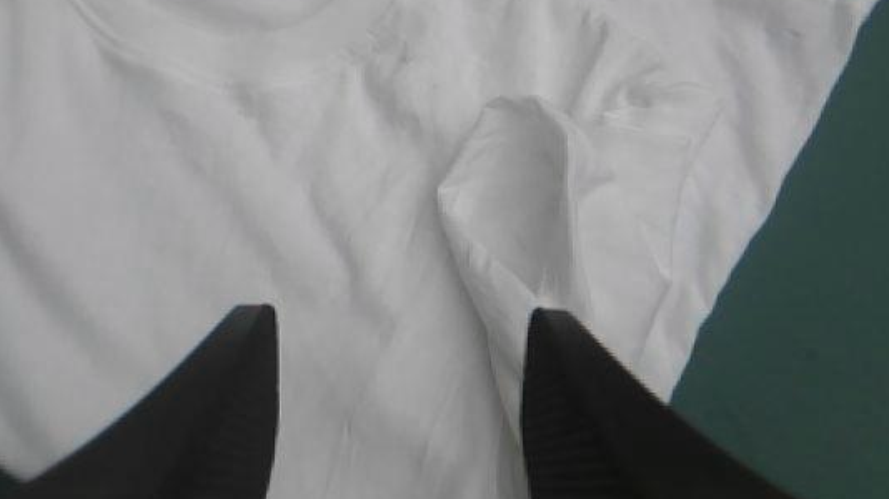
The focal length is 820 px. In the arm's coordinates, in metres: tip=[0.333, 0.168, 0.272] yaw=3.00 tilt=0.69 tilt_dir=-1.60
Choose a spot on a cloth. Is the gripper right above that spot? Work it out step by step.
Cloth: pixel (160, 207)
Spot straight below the gripper: (435, 401)
Offset right in the picture ~ -0.107 m
Offset up in the picture ~ 0.070 m
Picture right, in the arm's axes = (cos(yaw), sin(yaw)) = (cos(3.00), sin(3.00)) = (-0.990, 0.141)
Picture up, in the arm's axes = (-sin(yaw), cos(yaw)) = (-0.141, -0.990)
Move = offset right * picture right + offset up * picture up = -0.107 * (-0.990, 0.141) + 0.070 * (-0.141, -0.990) = (0.096, -0.084) m
Target = tip + move = (0.333, 0.168) + (0.096, -0.084) = (0.429, 0.084) m
Distance to move = sqrt(0.096**2 + (-0.084)**2) = 0.128 m
Lined up (within 0.02 m)? 0.128 >= 0.02, so no
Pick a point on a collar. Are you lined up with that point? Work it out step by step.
Collar: pixel (243, 12)
Spot straight below the gripper: (435, 401)
Offset right in the picture ~ -0.080 m
Offset up in the picture ~ 0.152 m
Picture right, in the arm's axes = (cos(yaw), sin(yaw)) = (cos(3.00), sin(3.00)) = (-0.990, 0.141)
Picture up, in the arm's axes = (-sin(yaw), cos(yaw)) = (-0.141, -0.990)
Move = offset right * picture right + offset up * picture up = -0.080 * (-0.990, 0.141) + 0.152 * (-0.141, -0.990) = (0.058, -0.162) m
Target = tip + move = (0.333, 0.168) + (0.058, -0.162) = (0.391, 0.006) m
Distance to move = sqrt(0.058**2 + (-0.162)**2) = 0.172 m
Lined up (within 0.02 m)? 0.172 >= 0.02, so no
